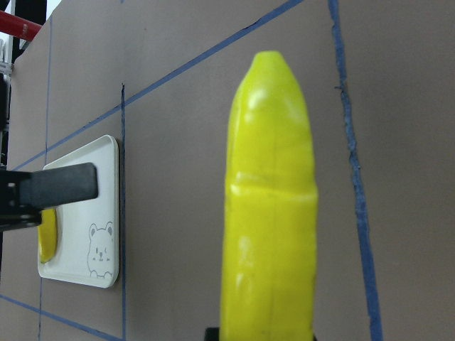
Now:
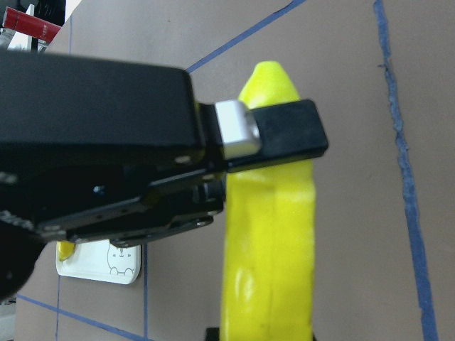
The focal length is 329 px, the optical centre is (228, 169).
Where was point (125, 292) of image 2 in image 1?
[104, 295]
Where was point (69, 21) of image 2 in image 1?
[49, 22]
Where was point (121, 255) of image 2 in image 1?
[100, 259]
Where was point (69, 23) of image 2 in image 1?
[49, 25]
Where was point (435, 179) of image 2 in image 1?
[383, 197]
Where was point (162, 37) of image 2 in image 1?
[139, 44]
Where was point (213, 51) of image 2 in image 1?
[187, 62]
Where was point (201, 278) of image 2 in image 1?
[175, 284]
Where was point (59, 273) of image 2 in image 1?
[41, 275]
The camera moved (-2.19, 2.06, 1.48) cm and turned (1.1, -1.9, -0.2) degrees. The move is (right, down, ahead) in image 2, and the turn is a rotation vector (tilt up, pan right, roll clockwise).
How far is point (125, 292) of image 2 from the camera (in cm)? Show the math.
Same point in image 1: (104, 295)
Lens distortion: small
With the camera's turn undone = (104, 295) rotated by (-1.1, 1.9, 0.2) degrees = (115, 300)
Shift in x = 115 − 125 = -10 px
Pixels from centre = 115 − 228 = -113 px
Depth = (focal length × move right − pixels from centre × move ahead) ÷ shift = (329 × (-2.19) − (-113) × 1.48) ÷ (-10) = (-720.51 − (-167.24)) ÷ (-10) = -553.27 ÷ (-10) = 55.3 cm
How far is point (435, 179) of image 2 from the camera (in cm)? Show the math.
Same point in image 1: (383, 197)
Lens distortion: small
With the camera's turn undone = (383, 197) rotated by (-1.1, 1.9, 0.2) degrees = (397, 204)
Shift in x = 397 − 435 = -38 px
Pixels from centre = 397 − 228 = 169 px
Depth = (focal length × move right − pixels from centre × move ahead) ÷ shift = (329 × (-2.19) − 169 × 1.48) ÷ (-38) = (-720.51 − 250.12) ÷ (-38) = -970.63 ÷ (-38) = 25.5 cm
